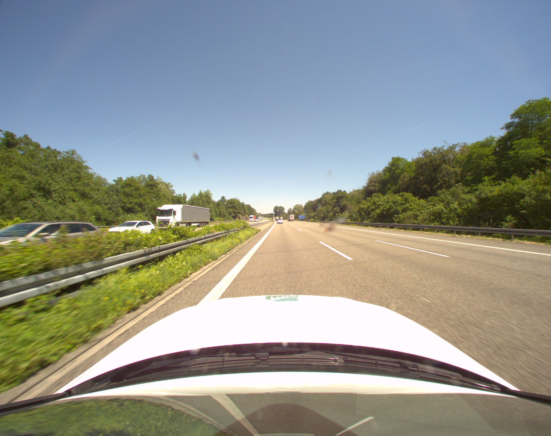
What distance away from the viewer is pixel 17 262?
279cm

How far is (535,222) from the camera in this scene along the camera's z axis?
13.3m

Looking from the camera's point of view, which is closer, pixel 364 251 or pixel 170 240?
pixel 170 240

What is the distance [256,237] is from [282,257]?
30.8ft

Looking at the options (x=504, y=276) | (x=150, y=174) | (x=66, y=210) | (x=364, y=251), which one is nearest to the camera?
(x=504, y=276)

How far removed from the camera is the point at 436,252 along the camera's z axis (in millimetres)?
8546

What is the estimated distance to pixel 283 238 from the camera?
51.2ft

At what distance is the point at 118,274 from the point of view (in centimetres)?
456

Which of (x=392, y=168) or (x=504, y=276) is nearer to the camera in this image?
(x=504, y=276)

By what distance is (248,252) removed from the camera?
31.2 feet

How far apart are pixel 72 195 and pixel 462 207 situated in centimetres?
4408

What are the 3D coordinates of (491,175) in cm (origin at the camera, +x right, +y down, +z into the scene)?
(3170, -612, 3085)

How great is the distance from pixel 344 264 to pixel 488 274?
3.47m

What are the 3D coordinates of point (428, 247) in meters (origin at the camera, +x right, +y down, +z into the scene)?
(7.27, 1.47, 10.07)

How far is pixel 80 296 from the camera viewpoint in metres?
3.37

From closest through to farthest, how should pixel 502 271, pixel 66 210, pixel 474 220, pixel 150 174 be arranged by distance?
pixel 502 271, pixel 474 220, pixel 66 210, pixel 150 174

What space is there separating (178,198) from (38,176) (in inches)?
1466

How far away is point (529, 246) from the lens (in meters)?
9.87

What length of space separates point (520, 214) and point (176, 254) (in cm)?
2298

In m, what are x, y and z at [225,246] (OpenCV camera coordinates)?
(-2.48, 1.36, 9.55)

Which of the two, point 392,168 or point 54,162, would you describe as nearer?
point 54,162

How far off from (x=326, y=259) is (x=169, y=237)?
18.2 ft

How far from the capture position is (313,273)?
5.64 m
